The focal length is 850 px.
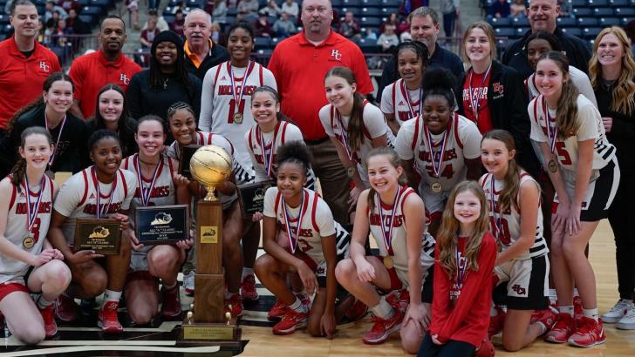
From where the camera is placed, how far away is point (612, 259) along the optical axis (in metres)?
5.83

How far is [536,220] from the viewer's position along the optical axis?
3910mm

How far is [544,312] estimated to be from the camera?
4220mm

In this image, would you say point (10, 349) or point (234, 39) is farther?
point (234, 39)

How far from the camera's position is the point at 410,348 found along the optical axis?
3.93m

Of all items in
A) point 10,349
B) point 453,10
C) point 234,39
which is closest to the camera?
point 10,349

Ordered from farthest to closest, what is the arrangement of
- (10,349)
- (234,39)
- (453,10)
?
1. (453,10)
2. (234,39)
3. (10,349)

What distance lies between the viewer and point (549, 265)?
161 inches

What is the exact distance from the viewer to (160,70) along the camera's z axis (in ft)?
15.6

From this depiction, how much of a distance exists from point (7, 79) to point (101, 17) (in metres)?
9.97

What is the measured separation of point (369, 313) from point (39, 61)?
2342mm

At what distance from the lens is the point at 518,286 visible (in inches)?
156

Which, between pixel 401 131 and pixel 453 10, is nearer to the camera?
pixel 401 131

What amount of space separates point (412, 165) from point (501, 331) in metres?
0.93

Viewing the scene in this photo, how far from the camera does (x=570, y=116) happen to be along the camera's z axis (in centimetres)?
390

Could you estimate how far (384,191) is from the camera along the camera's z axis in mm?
3980

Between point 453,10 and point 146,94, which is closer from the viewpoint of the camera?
point 146,94

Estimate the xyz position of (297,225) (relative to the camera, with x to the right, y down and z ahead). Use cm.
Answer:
(-10, 23, 420)

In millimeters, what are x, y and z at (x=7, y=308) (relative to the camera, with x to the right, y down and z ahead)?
(-1486, 625, 4048)

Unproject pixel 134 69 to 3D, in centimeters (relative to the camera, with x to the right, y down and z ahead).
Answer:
(-109, -66, 504)

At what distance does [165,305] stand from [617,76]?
8.51ft

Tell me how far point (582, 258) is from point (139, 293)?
2198mm

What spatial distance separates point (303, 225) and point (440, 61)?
52.8 inches
